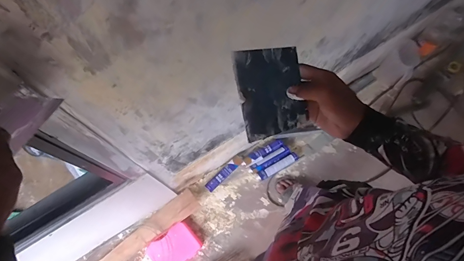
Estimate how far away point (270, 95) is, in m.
0.478
